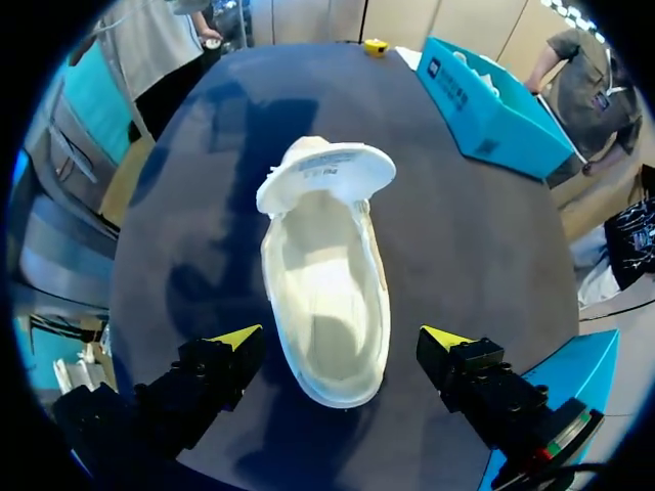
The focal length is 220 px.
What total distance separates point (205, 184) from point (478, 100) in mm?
475

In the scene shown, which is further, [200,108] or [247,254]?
[200,108]

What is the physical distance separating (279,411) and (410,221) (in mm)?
292

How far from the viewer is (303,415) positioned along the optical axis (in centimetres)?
19.3

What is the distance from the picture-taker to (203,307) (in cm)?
22.0

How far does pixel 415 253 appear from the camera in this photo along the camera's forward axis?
0.263 metres

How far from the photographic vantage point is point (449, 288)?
252 millimetres

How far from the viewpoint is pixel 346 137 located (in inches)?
12.43

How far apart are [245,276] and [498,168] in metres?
0.500

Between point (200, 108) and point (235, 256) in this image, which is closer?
point (235, 256)

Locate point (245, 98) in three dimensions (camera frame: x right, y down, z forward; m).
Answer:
(-0.209, -0.330, 0.344)

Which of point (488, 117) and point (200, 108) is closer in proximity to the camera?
point (488, 117)

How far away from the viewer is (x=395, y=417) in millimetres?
198

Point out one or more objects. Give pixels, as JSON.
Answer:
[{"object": "shoe", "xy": [325, 297]}]

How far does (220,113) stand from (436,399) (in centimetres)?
61.6

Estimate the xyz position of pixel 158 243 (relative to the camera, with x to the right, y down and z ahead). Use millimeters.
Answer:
(-275, -11, 236)

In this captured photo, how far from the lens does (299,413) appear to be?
19.3cm

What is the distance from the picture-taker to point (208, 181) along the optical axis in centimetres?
27.3
